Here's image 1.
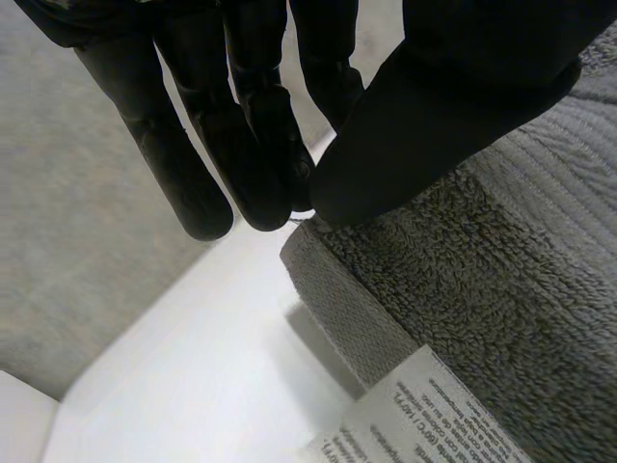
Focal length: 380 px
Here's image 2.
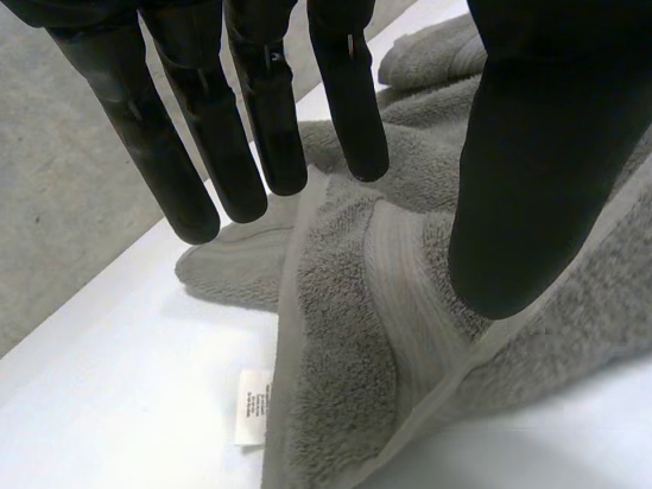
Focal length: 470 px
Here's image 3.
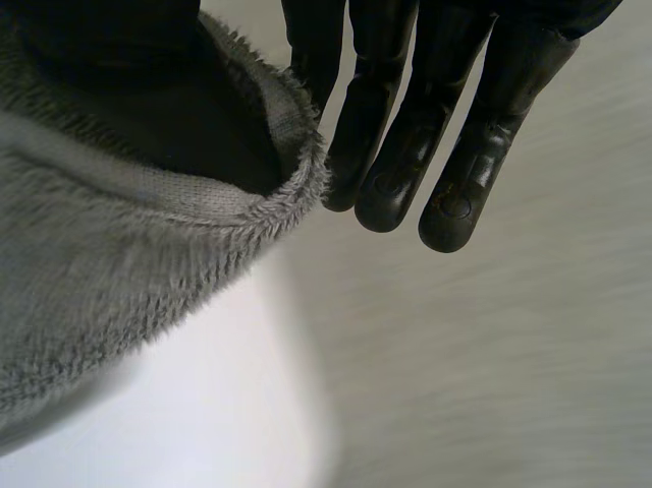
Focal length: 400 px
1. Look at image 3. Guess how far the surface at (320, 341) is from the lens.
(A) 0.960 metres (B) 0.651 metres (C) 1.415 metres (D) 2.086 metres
(B)
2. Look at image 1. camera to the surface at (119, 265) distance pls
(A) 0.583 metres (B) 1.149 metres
(A)
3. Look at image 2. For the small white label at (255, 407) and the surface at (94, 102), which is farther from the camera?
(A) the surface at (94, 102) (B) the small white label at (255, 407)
(A)
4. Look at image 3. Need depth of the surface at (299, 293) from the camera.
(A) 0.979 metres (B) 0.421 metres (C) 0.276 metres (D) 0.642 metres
(D)
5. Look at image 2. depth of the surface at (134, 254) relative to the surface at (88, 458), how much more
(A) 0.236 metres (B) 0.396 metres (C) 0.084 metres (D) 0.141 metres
(A)
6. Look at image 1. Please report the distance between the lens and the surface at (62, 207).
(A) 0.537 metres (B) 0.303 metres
(A)
